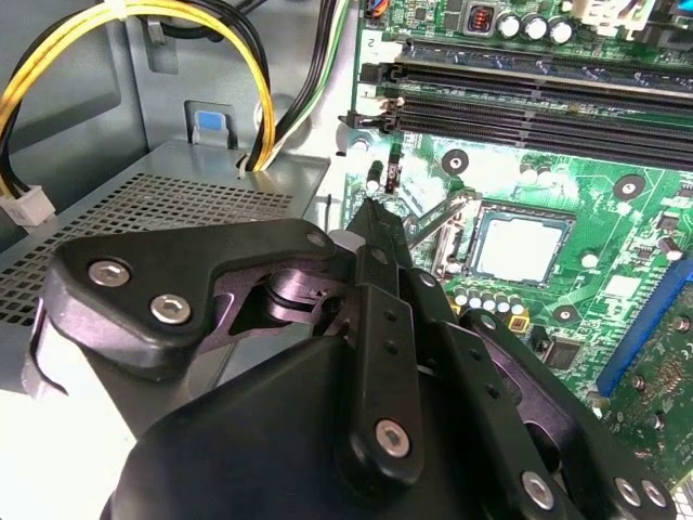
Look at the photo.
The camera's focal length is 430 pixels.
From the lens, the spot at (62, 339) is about 71mm away.
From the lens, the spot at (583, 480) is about 85mm away.
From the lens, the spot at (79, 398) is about 72mm away.
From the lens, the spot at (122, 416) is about 63mm away.
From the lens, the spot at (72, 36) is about 120mm away.
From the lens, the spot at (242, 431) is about 63mm away.
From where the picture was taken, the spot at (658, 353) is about 203mm away.
